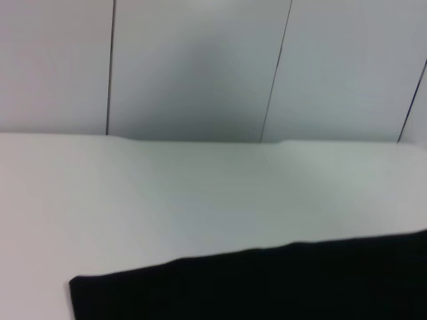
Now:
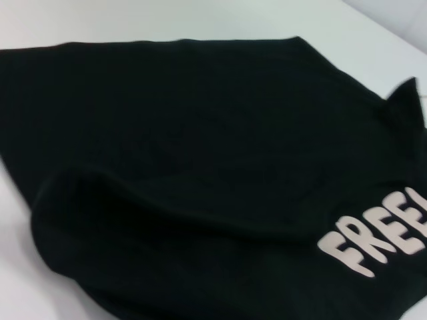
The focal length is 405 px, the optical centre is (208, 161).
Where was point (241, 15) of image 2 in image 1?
[364, 212]
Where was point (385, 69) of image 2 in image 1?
out of view
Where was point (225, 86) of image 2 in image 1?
out of view
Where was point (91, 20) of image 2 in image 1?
[202, 244]
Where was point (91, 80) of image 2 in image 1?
out of view
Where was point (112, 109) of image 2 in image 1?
out of view
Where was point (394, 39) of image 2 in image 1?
out of view
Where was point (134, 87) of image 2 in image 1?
out of view
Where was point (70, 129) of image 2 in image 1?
out of view
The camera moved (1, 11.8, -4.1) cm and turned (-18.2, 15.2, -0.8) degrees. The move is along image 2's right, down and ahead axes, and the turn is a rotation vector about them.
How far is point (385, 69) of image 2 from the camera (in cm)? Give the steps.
In image 1: out of view, so can't triangulate
Estimated depth ≈ 69.9 cm
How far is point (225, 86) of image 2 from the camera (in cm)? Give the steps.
In image 1: out of view, so can't triangulate
Estimated depth ≈ 46.1 cm
